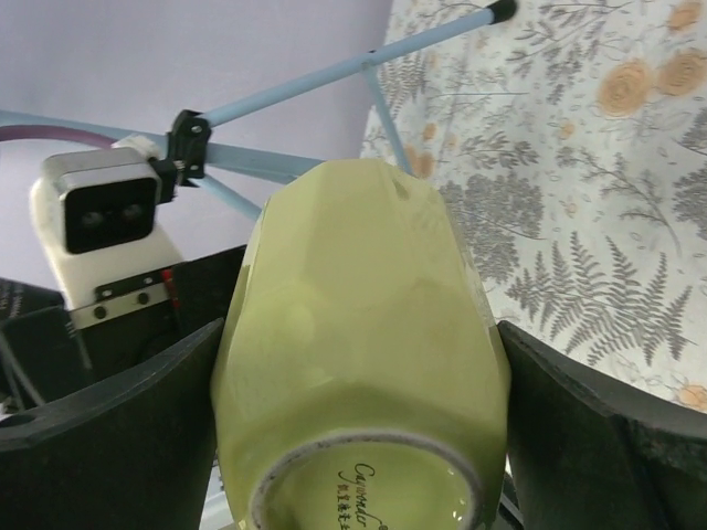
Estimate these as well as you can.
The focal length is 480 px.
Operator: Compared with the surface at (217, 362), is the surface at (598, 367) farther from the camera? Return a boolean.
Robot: True
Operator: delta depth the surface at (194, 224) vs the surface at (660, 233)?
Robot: Approximately 347 mm.
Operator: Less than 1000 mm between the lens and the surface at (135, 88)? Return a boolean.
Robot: True
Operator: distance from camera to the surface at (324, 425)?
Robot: Approximately 89 mm.
